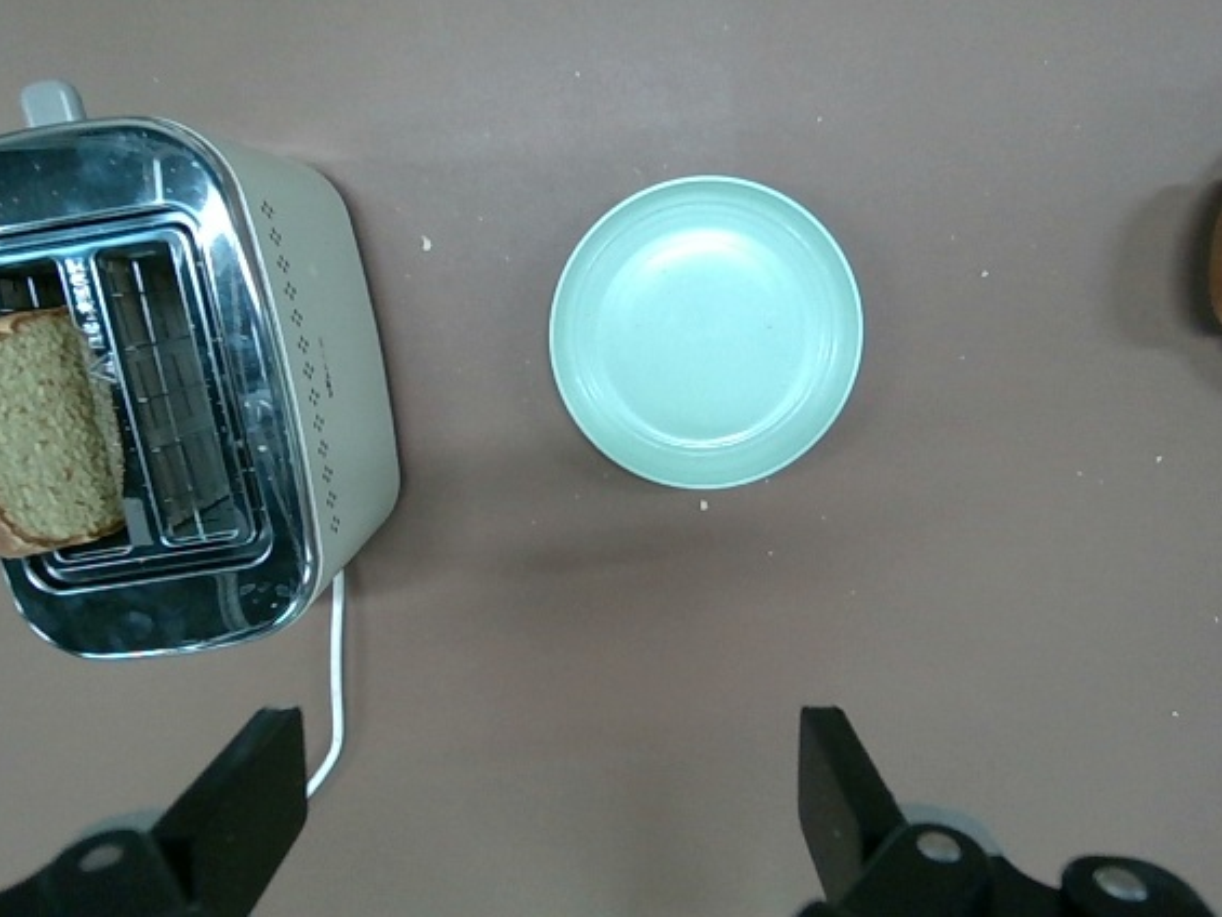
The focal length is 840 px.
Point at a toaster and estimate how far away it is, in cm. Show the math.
Position in the image: (200, 258)
Endpoints: (98, 119), (237, 641)
Size in the image = √((237 − 98)² + (641 − 119)²) = 540 px
Actual size ≈ 24.3 cm
Distance = focal length × actual size ÷ size in the image = 840 × 24.3 ÷ 540 = 37.8 cm
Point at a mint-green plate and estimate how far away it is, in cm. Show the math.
Position in the image: (704, 327)
Endpoints: (550, 333), (861, 333)
Size in the image = 861 − 550 = 311 px
Actual size ≈ 19.7 cm
Distance = focal length × actual size ÷ size in the image = 840 × 19.7 ÷ 311 = 53.2 cm
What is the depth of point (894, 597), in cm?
58.4
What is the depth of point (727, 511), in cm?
57.3
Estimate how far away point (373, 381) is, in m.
0.514
